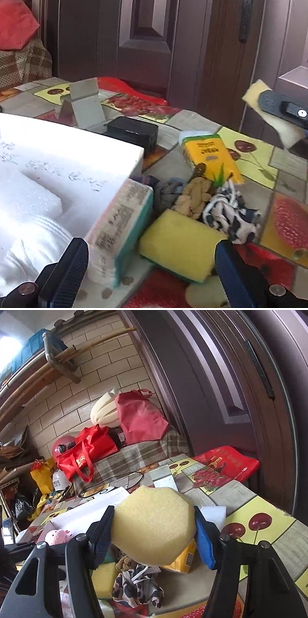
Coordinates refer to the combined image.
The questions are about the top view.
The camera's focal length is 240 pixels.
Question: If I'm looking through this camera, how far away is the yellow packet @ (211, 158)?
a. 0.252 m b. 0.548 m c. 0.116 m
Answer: a. 0.252 m

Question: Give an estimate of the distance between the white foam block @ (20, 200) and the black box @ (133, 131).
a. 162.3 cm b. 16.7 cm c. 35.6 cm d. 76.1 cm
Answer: b. 16.7 cm

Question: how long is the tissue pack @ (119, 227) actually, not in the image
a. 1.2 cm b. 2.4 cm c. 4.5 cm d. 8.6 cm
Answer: d. 8.6 cm

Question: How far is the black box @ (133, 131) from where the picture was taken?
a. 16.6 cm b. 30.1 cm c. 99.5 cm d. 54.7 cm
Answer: b. 30.1 cm

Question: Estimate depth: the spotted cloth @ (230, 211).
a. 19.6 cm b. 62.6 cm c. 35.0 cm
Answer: a. 19.6 cm

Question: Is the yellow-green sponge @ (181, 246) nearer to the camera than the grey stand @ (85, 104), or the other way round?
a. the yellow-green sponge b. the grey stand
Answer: a. the yellow-green sponge

